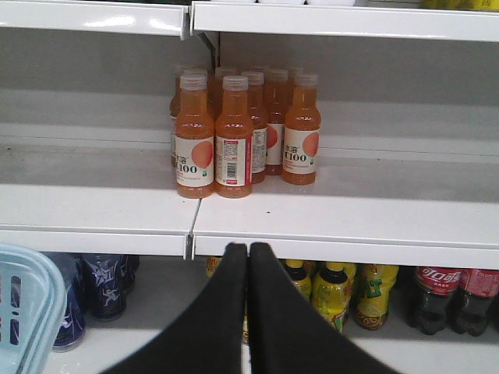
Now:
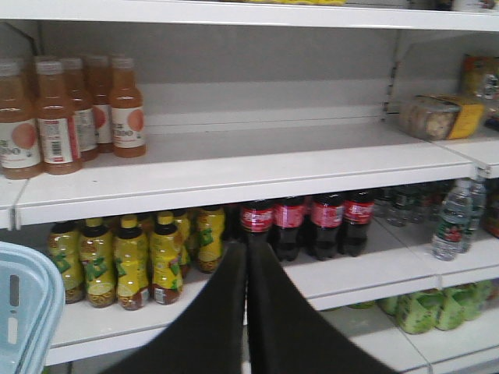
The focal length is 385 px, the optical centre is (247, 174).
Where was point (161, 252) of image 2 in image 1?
[326, 302]
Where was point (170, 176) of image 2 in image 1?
[351, 215]
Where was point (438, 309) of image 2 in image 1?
out of view
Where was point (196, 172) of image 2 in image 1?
[382, 214]
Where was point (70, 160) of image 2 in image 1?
[243, 183]
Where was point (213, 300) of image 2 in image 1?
on the gripper
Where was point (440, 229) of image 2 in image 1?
out of view
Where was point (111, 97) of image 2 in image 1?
[288, 116]
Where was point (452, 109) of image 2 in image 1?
out of view
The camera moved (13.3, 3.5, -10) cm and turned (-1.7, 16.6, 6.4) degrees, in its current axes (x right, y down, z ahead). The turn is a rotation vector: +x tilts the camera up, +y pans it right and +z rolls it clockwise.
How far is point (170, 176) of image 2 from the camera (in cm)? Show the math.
In image 1: (351, 215)
Lens distortion: small
Corrected for the turn = (351, 215) rotated by (1.7, -16.6, -6.4) degrees = (240, 197)
Disparity in x = 240 − 170 = 70 px
Pixels from centre = 240 − 247 = -7 px
Depth = (focal length × move right − pixels from centre × move ahead) ÷ disparity = (385 × 13.3 − (-7) × (-10)) ÷ 70 = (5120.5 − 70) ÷ 70 = 5050.5 ÷ 70 = 72.2 cm
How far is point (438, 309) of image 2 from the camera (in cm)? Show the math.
In image 1: out of view, so can't triangulate
Depth ≈ 108.9 cm
